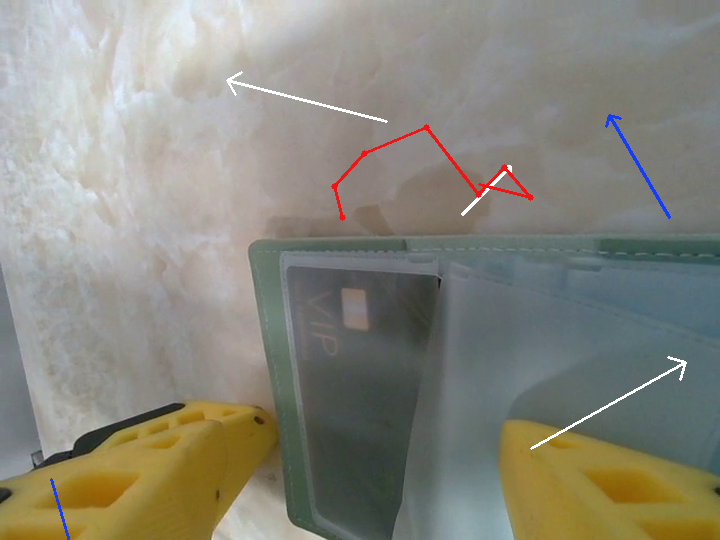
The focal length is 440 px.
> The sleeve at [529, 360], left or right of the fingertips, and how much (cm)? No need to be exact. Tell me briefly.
Maybe 3 cm to the right.
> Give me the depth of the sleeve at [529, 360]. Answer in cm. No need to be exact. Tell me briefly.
Roughly 9 cm.
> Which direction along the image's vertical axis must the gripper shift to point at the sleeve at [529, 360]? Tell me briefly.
In the picture, up.
